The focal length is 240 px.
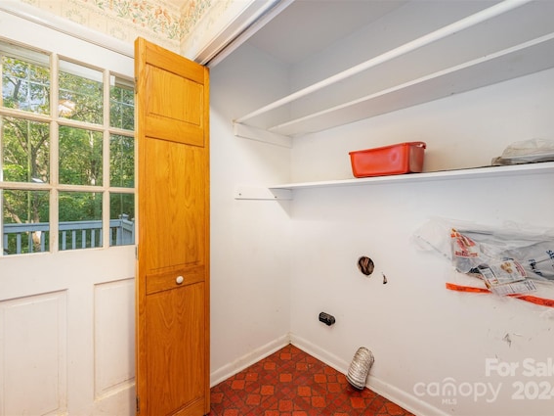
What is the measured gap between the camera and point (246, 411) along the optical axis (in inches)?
57.7

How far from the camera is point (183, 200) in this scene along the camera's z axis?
1309 mm

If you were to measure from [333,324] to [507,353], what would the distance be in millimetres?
1008

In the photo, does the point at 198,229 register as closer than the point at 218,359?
Yes

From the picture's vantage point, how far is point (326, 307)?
1955 millimetres

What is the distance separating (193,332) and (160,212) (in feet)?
2.34

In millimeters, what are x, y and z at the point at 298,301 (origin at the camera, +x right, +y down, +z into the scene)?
(194, 852, 2179)

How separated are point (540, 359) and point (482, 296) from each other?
32 cm

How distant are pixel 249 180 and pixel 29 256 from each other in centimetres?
131

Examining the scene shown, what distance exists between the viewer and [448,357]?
136 cm

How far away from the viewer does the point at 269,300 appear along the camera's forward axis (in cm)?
205

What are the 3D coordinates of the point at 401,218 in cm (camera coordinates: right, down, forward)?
(79, 7, 154)

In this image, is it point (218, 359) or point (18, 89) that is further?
point (218, 359)

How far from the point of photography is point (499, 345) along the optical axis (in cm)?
122

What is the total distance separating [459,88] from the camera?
127cm

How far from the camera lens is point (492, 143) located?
123 cm

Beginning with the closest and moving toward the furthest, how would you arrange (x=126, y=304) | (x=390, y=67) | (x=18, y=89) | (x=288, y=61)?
(x=18, y=89) < (x=126, y=304) < (x=390, y=67) < (x=288, y=61)

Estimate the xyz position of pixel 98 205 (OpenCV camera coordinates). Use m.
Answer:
(-0.97, -0.02, 1.28)

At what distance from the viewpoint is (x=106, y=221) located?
1297mm

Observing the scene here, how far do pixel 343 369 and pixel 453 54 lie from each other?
85.5 inches

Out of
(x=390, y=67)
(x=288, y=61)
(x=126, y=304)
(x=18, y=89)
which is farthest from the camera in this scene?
(x=288, y=61)

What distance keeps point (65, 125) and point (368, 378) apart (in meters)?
2.36
